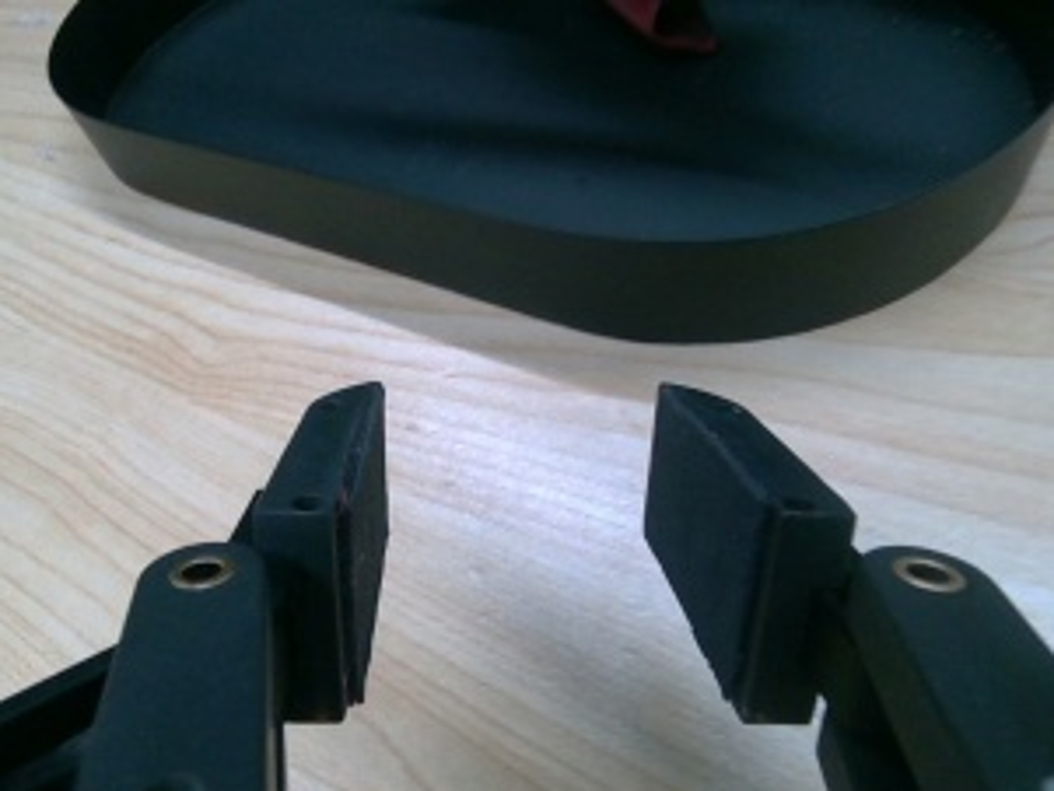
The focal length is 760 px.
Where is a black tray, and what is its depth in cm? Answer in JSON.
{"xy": [663, 197], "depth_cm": 18.5}
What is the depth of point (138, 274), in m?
0.218
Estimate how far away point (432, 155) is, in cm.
21.5
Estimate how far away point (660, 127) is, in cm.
19.9
